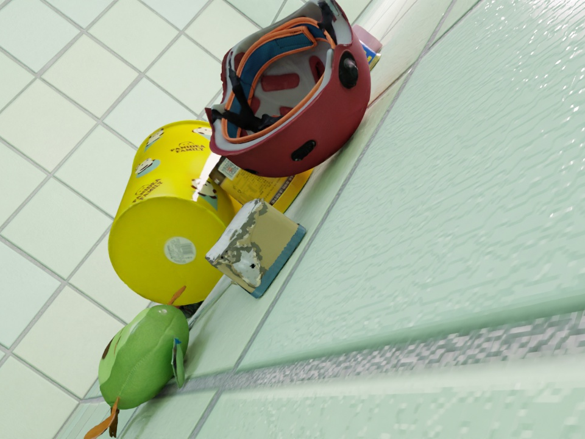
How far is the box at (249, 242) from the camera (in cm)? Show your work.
Endpoints: (281, 212), (231, 280)
Real size ≈ 9.2 cm
Apparent size = √((281 − 231)² + (280 − 212)²) = 84 px
Focal length ≈ 560 px
Distance = focal length × real size / apparent size = 560 × 9.2 / 84 = 61.3 cm
